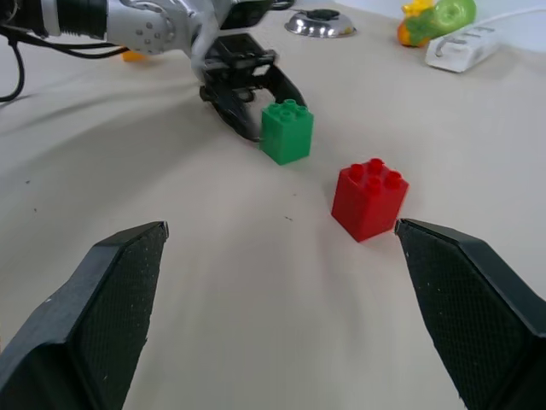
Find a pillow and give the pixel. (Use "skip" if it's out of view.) skip
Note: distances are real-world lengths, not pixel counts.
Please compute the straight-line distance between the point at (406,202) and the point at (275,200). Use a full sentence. The direct distance between the point at (406,202) and the point at (275,200) works out to 10.0 cm.
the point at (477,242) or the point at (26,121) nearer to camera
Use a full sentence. Between the point at (477,242) and the point at (26,121), the one more in the foreground is the point at (477,242).
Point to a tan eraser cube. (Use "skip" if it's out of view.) skip
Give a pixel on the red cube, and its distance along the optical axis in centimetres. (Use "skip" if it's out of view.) (368,197), 20.4 cm
